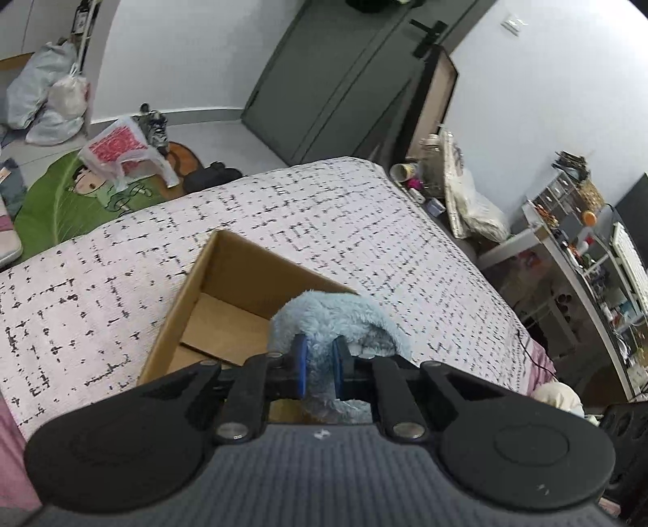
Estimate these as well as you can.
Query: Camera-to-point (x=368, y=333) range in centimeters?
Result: The camera is 15.3 cm from point (x=368, y=333).
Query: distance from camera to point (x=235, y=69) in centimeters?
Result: 123.0 cm.
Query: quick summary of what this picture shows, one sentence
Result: A black gripper is over an open cardboard box with a fluffy light blue item in it, on a bed with a black-and-white patterned cover in a cluttered room.
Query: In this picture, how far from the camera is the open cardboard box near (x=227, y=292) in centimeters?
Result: Depth: 31.1 cm.
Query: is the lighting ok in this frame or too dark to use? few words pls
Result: Bright enough, clearly visible
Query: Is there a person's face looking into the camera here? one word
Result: No
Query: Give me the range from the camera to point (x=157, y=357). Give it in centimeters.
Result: Around 17.7 cm.
